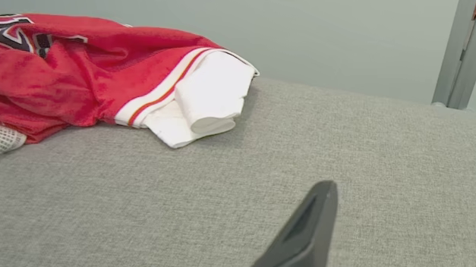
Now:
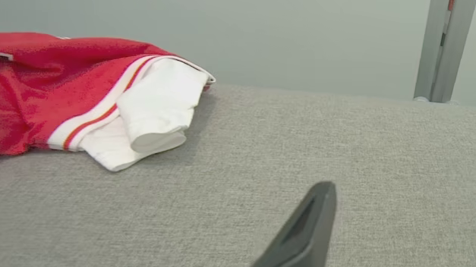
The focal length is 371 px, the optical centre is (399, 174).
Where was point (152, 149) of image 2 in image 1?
[206, 131]
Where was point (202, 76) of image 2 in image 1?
[249, 70]
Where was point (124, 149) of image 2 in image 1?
[182, 129]
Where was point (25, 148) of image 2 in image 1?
[94, 121]
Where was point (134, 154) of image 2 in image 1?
[191, 134]
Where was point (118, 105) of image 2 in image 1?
[175, 90]
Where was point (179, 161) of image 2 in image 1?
[229, 144]
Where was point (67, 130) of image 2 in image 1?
[132, 109]
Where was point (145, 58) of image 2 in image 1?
[199, 50]
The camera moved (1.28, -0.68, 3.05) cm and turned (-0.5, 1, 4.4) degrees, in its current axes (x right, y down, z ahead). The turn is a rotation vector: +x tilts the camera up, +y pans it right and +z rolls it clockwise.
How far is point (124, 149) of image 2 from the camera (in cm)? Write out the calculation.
Match in image 1: (182, 129)
Lens distortion: too large to triangulate
Depth ≈ 23.7 cm
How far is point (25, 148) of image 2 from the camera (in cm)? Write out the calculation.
Match in image 1: (94, 121)
Lens distortion: too large to triangulate
Depth ≈ 23.3 cm
